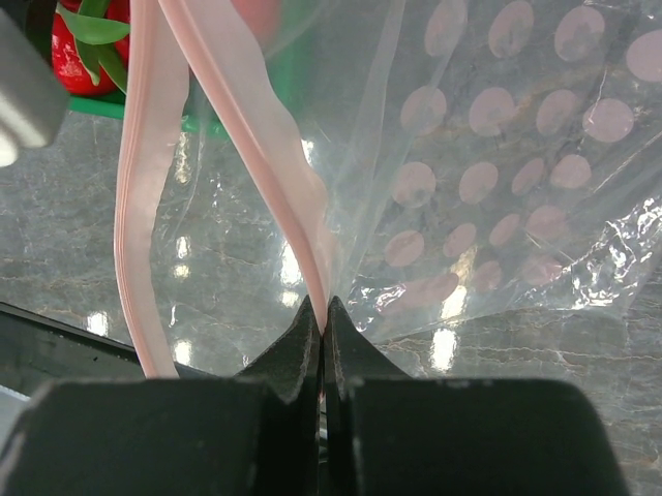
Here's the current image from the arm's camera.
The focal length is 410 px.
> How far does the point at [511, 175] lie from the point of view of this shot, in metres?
0.289 metres.
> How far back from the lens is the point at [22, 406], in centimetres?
56.9 centimetres.
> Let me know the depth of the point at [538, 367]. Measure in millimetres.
319 millimetres.
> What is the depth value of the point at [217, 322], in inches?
16.2 inches.
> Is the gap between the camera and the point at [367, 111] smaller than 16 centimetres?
No.
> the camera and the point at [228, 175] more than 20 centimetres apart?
Yes.
